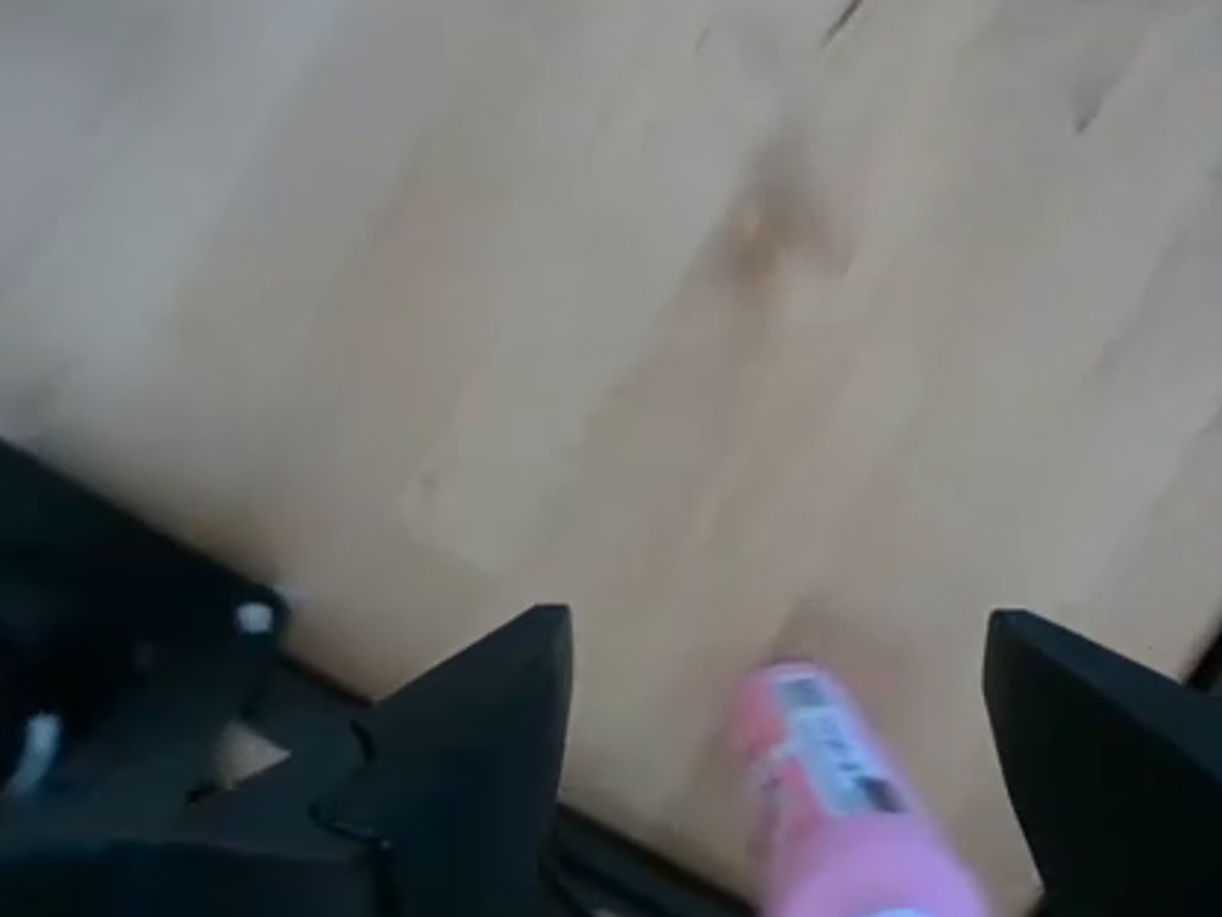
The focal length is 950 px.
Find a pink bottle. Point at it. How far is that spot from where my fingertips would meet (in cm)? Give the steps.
Where the fingertips would meet: at (775, 648), depth ≈ 11.0 cm
Pink bottle: at (876, 915), depth ≈ 20.1 cm
Ahead = object depth − fingertip depth = 20.1 − 11.0 = 9.1 cm
Right of the fingertips ≈ 3.0 cm
Down from the fingertips ≈ 7.3 cm
Total distance = √(ahead² + right² + down²) = √(9.1² + 3.0² + 7.3²) = 12.0 cm
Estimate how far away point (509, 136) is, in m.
0.312
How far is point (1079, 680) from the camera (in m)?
0.084
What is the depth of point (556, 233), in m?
0.317
